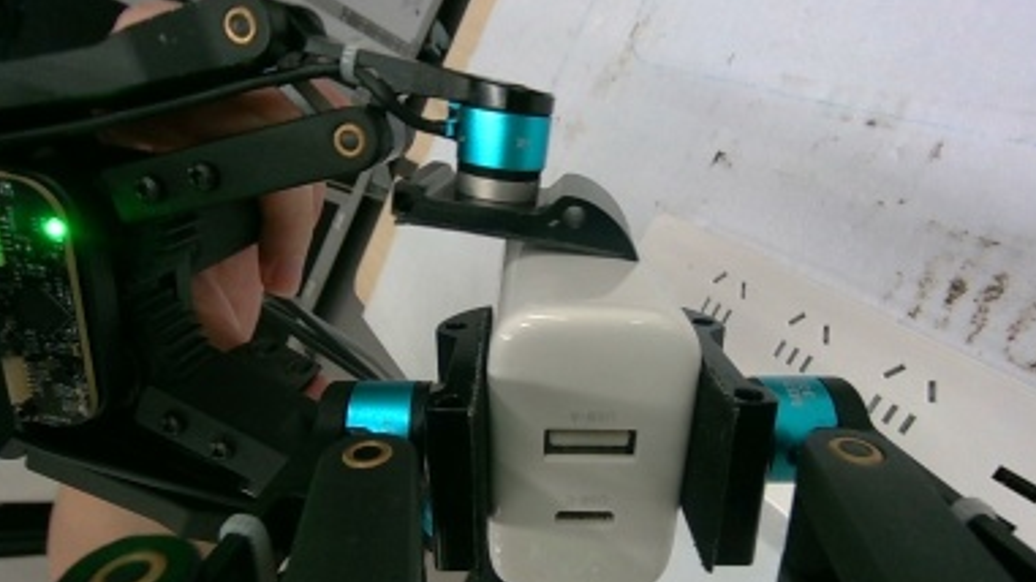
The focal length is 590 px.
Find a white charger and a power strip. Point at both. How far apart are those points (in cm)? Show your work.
White charger: at (596, 357), depth ~ 8.4 cm
Power strip: at (996, 436), depth ~ 19.0 cm
Offset across the image ~ 14.9 cm
Depth offset = 19.0 - 8.4 = 10.6 cm
Straight-line distance = sqrt(offset across the image**2 + depth offset**2) = sqrt(14.9**2 + 10.6**2) = 18.3 cm
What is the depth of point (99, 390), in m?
0.112
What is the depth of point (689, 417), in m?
0.088
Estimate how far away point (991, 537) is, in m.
0.064
